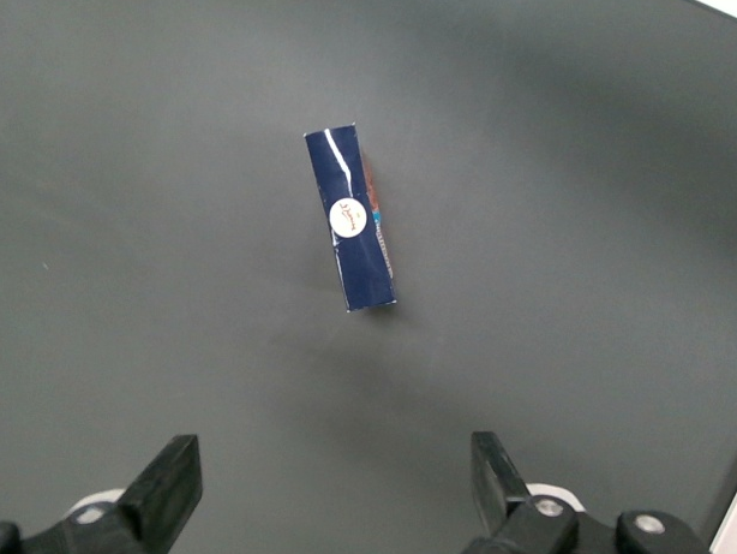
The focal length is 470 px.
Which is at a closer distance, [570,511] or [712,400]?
[570,511]

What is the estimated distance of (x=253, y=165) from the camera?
48.2 cm

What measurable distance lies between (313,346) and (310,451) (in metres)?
0.116

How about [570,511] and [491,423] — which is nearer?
[570,511]

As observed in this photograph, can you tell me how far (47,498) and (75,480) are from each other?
0.129 feet

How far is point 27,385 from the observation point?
508mm

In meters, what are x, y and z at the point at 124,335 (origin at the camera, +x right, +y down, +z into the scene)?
(-0.265, 0.064, 0.500)

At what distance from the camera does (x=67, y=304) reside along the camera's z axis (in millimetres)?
499

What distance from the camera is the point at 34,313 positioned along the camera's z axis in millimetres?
501

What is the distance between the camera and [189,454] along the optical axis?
0.141m

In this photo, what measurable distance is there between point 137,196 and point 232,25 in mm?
201

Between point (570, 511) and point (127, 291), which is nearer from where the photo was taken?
point (570, 511)

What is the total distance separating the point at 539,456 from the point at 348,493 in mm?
211

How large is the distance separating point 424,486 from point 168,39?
544mm

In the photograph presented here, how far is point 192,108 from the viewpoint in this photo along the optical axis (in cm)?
48.1

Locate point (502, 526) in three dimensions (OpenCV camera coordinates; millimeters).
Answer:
(30, 55, 102)

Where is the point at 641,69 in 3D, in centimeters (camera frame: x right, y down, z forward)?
(27.2, -20.7, 46.6)

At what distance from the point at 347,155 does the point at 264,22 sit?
21.4cm

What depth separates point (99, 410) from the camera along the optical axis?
0.508m

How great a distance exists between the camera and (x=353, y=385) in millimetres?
497

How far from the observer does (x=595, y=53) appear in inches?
18.42
